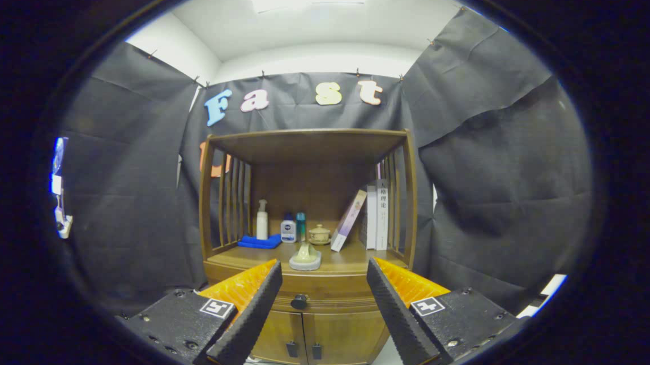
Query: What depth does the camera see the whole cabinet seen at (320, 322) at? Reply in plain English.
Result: It's 329 mm away.
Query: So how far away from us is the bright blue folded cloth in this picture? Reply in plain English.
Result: Somewhere near 573 mm.
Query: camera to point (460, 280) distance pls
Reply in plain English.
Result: Roughly 601 mm from the viewpoint.
